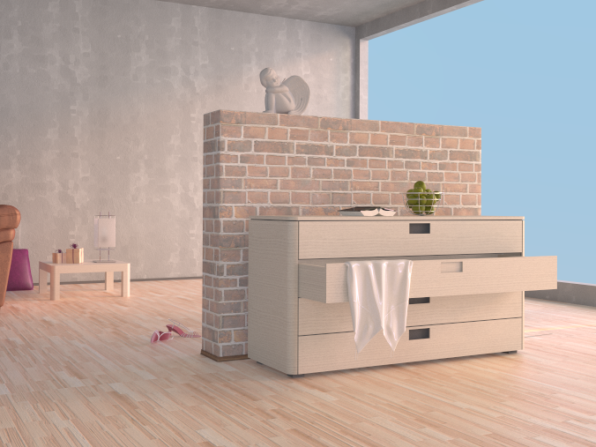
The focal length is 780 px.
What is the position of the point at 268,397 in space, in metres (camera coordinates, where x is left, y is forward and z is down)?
(0.10, 2.69, 0.59)

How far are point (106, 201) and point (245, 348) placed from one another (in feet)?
12.2

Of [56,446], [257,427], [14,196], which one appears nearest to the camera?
[56,446]

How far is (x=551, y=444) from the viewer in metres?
2.14

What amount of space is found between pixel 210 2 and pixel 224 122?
397cm

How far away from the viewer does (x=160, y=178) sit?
22.7 feet

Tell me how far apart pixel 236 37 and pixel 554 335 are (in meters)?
4.41

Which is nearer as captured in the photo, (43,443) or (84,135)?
(43,443)

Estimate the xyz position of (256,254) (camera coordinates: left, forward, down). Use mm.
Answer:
(171, 3216, 126)

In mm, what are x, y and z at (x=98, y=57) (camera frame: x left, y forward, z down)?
(1698, 6664, -1411)

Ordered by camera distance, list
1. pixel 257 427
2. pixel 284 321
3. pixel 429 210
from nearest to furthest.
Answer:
pixel 257 427
pixel 284 321
pixel 429 210

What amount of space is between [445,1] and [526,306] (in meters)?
2.79

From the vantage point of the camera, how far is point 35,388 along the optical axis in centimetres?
282

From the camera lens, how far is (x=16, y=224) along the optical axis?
15.5 ft

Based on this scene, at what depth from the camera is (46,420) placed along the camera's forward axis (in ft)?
7.89

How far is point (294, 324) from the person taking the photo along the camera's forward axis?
9.68 ft

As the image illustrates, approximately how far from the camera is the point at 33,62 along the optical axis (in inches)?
253

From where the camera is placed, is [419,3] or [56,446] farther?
[419,3]

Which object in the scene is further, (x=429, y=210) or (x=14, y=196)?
(x=14, y=196)

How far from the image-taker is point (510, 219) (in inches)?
135

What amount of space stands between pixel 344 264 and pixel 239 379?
1.98ft

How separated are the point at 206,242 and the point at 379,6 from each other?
168 inches

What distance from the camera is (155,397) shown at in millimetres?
2687
